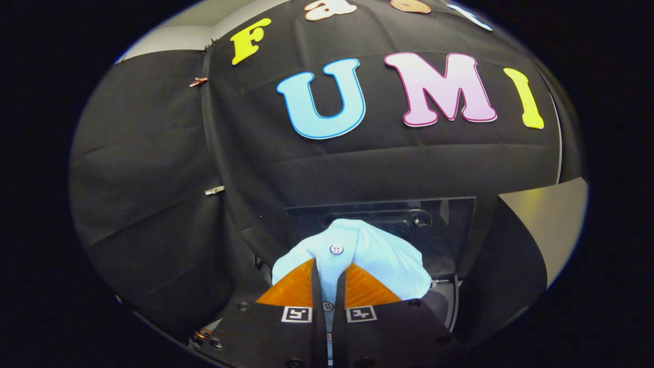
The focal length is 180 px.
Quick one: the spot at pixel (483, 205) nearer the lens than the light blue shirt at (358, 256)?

nope

